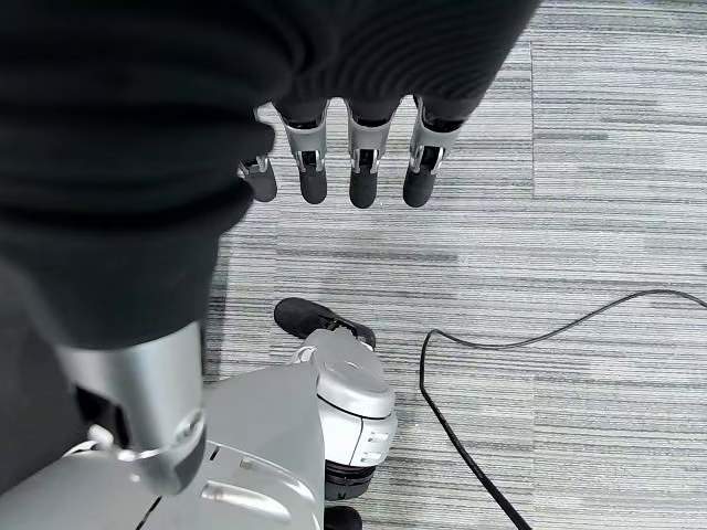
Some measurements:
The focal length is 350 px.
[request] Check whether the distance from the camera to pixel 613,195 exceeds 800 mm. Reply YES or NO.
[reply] NO
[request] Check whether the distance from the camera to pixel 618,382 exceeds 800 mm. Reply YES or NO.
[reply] NO
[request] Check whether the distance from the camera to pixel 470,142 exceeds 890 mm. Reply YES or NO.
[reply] NO
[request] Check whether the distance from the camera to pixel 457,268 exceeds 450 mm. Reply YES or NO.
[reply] YES
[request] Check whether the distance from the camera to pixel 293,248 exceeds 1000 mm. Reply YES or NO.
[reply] NO
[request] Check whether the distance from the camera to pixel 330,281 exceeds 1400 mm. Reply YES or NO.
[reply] NO
